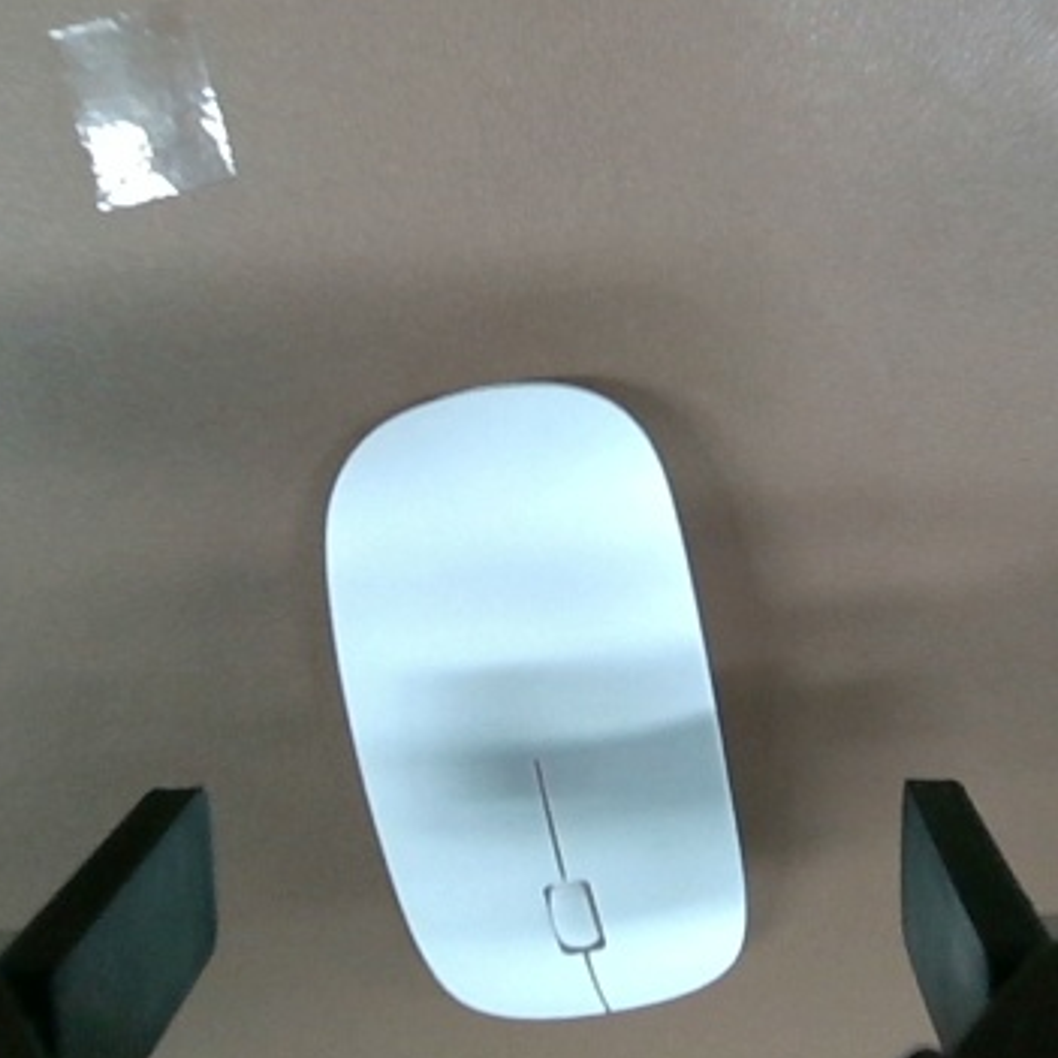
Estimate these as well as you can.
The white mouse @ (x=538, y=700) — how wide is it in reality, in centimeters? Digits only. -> 5.9
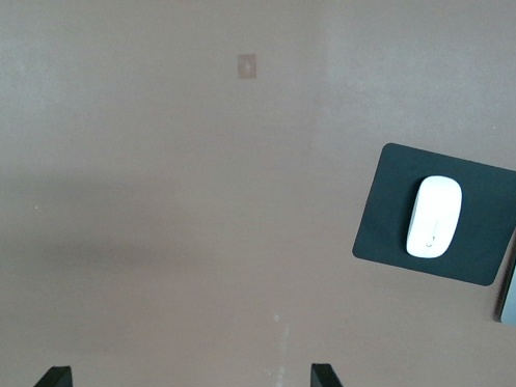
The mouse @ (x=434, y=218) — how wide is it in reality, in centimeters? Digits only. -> 6.1
